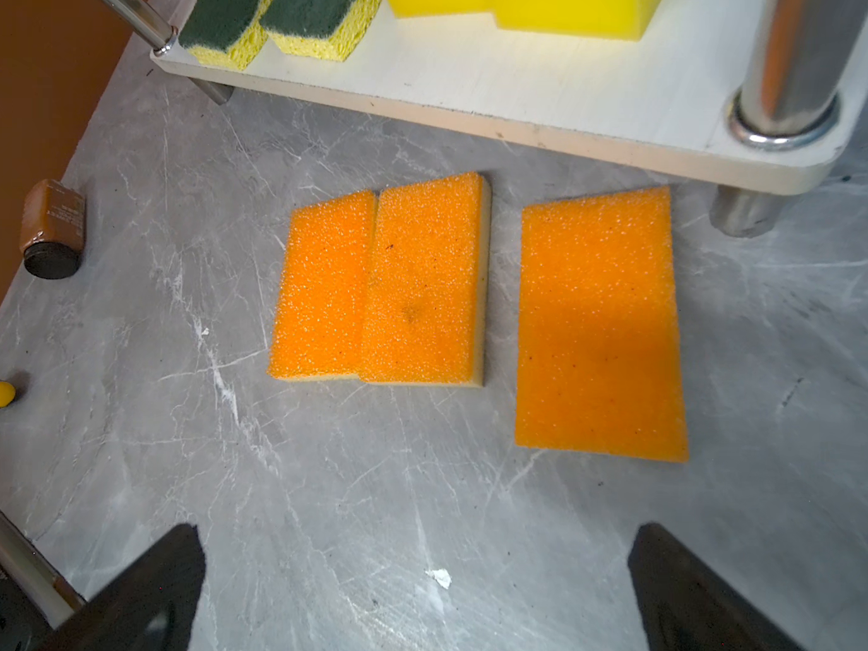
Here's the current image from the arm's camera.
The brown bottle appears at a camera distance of 453 millimeters.
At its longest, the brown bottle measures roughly 111 millimeters.
